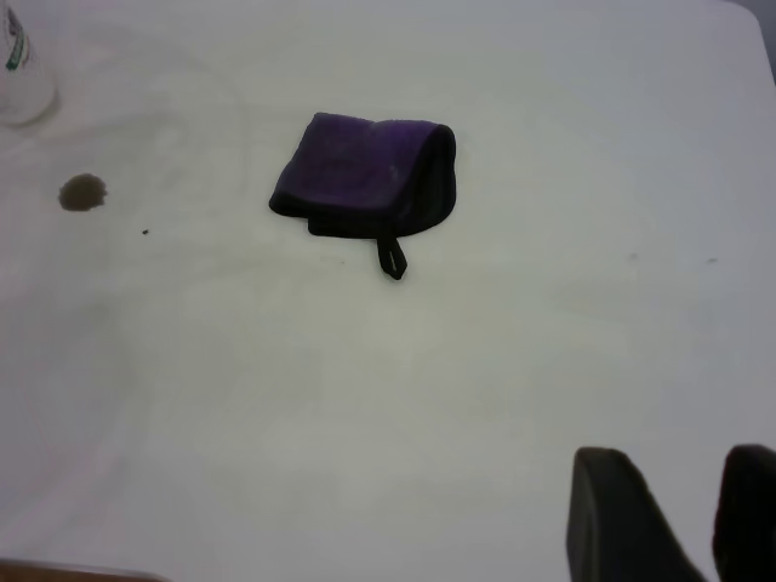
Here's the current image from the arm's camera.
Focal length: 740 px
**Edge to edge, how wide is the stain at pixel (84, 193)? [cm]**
3.6

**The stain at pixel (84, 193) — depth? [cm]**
58.4

